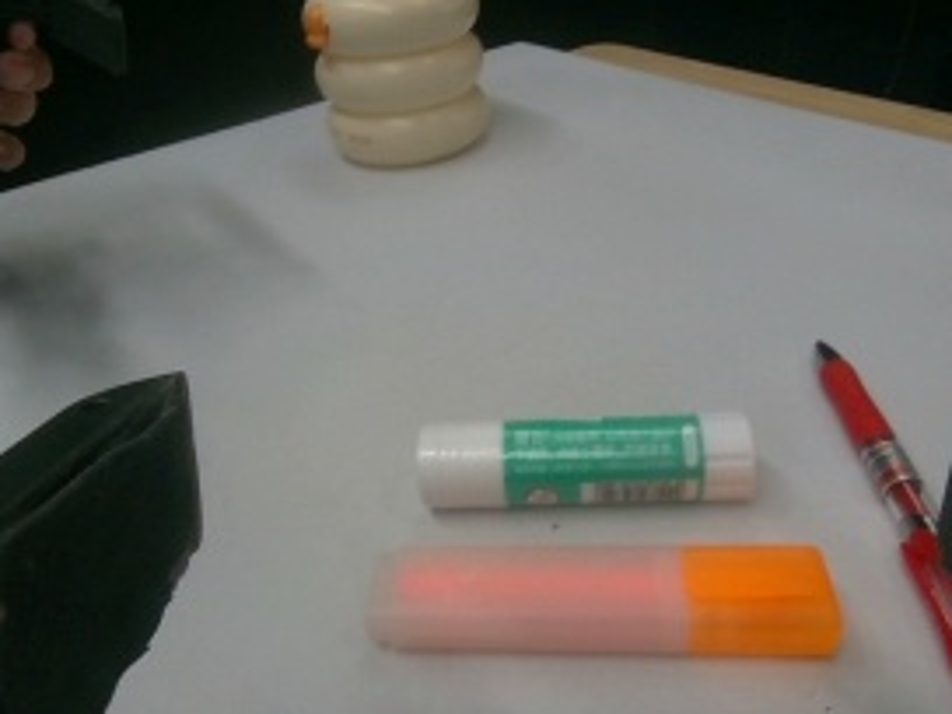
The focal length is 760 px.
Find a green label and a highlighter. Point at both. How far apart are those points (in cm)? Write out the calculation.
Green label: at (579, 460), depth: about 21.5 cm
Highlighter: at (722, 596), depth: about 18.0 cm
Difference in the image plane: about 4.1 cm
Depth difference = 21.5 - 18.0 = 3.5 cm
Straight-line distance = sqrt(difference in the image plane^2 + depth difference^2) = sqrt(4.1^2 + 3.5^2) = 5.4 cm
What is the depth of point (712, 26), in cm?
156.3
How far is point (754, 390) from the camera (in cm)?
26.5
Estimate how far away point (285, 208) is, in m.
0.433
